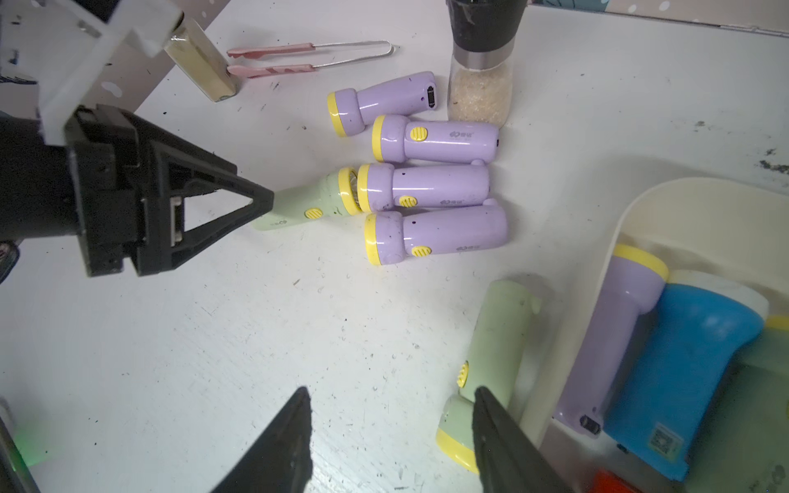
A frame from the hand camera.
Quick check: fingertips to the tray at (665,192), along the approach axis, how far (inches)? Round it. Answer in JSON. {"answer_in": 4}
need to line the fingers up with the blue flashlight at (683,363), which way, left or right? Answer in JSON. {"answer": "right"}
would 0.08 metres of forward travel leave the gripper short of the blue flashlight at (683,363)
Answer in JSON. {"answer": false}
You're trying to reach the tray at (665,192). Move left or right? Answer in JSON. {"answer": "right"}
